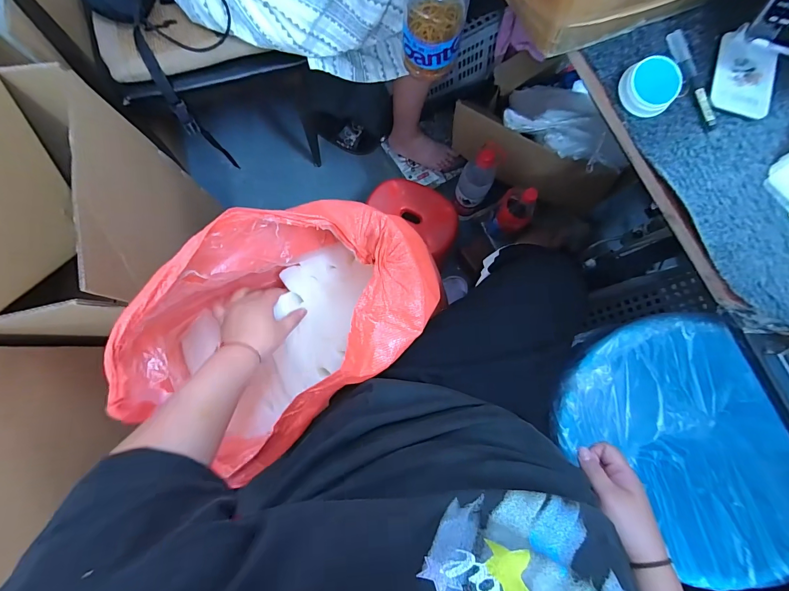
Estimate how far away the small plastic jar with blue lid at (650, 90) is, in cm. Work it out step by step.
Opposite edges: (617, 86), (682, 86)
True size ≈ 7.6 cm
Apparent size = 682 - 617 = 65 px
Focal length ≈ 350 px
Distance = focal length * true size / apparent size = 350 * 7.6 / 65 = 40.9 cm
